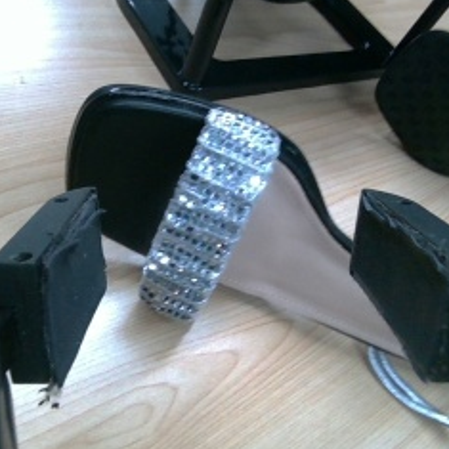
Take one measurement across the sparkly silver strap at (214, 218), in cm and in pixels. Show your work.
True size ≈ 2.8 cm
Opposite edges: (172, 200), (240, 230)
Size in pixels = √((240 − 172)² + (230 − 200)²) = 74 px
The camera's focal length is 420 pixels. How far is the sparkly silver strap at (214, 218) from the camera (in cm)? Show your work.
Distance = focal length × true size / size in pixels = 420 × 2.8 / 74 = 15.9 cm
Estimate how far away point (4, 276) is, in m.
0.071
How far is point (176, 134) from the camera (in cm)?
16.4
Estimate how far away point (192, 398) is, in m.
0.195
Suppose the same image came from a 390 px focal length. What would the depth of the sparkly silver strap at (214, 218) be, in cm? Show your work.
Distance = focal length × true size / size in pixels = 390 × 2.8 / 74 = 14.8 cm
